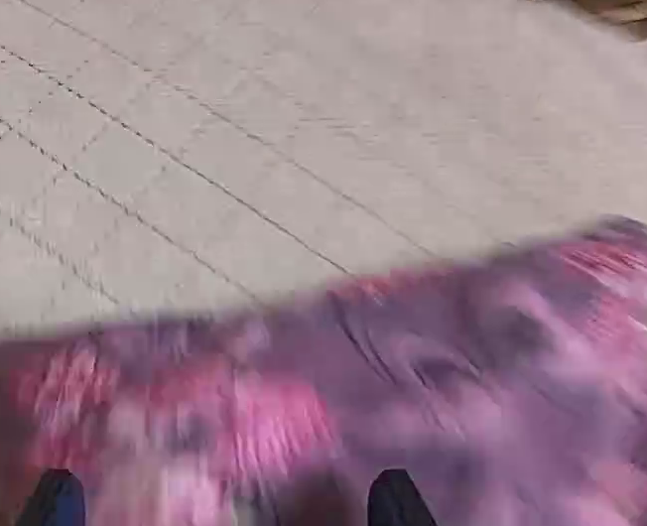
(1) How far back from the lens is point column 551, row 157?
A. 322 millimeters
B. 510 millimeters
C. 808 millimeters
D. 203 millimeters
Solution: A
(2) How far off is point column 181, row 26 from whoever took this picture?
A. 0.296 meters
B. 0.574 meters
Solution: A
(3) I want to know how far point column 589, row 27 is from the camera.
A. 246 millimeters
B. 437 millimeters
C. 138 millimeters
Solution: B
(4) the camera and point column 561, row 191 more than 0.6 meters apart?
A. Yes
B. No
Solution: B
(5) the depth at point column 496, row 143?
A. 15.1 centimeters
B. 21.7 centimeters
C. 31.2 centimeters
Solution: C
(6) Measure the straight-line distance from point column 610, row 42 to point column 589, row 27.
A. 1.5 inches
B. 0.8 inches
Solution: B
